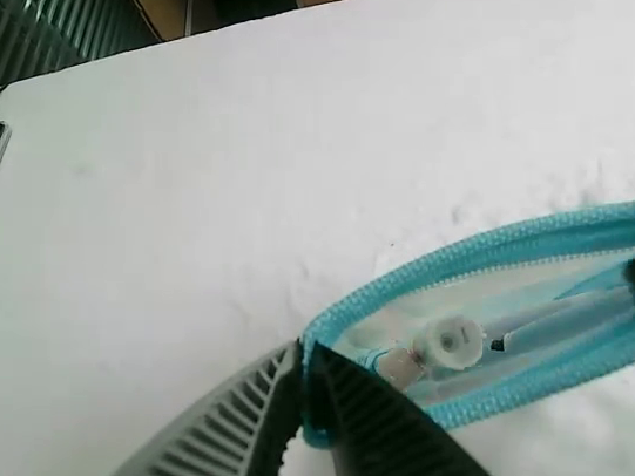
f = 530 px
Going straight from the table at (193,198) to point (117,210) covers 5.8 cm.
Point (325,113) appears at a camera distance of 38.7 cm.
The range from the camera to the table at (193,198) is 38.1 cm.
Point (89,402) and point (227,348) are 9.6 cm apart.
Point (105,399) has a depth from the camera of 34.0 cm.
